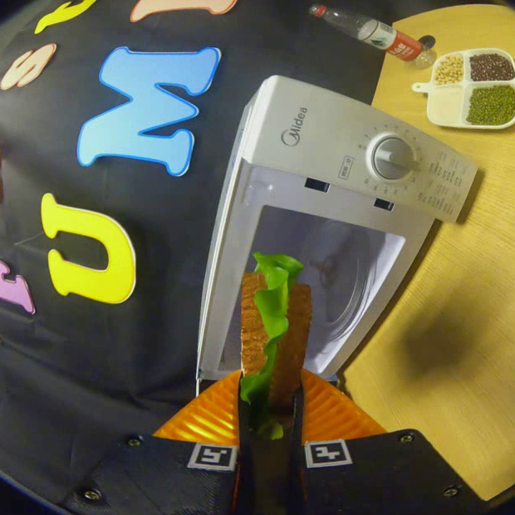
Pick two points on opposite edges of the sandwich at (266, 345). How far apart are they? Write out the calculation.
True size ≈ 2.8 cm
Edges: (241, 345), (306, 346)
Apparent size = √((306 − 241)² + (346 − 345)²) = 65 px
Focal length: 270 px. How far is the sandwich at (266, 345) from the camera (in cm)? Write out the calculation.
Depth = focal length × true size ÷ apparent size = 270 × 2.8 ÷ 65 = 11.6 cm
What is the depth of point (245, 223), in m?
0.236
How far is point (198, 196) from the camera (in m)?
0.544
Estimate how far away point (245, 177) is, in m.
0.211
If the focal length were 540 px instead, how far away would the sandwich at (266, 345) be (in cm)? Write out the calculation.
Depth = focal length × true size ÷ apparent size = 540 × 2.8 ÷ 65 = 23.3 cm
